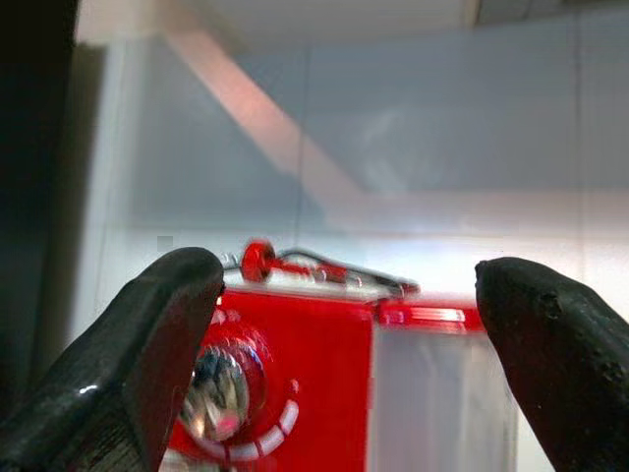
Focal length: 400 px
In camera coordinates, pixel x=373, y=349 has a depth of 0.22 m.
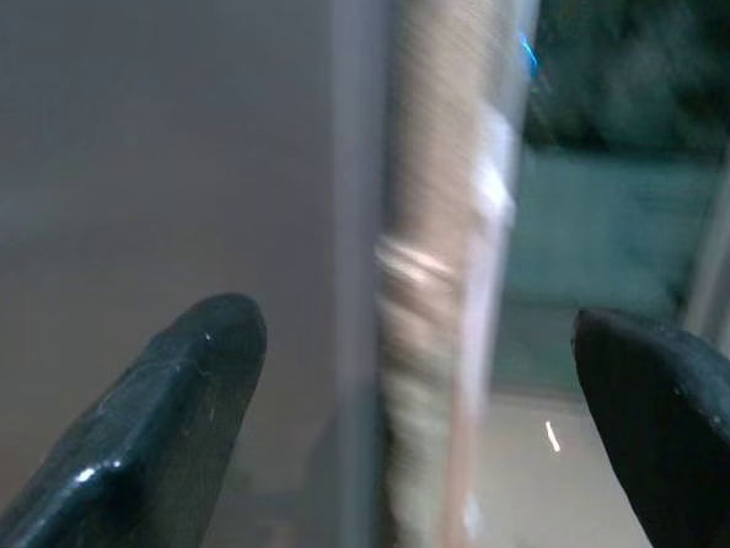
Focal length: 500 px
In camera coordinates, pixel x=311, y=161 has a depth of 0.18 m.
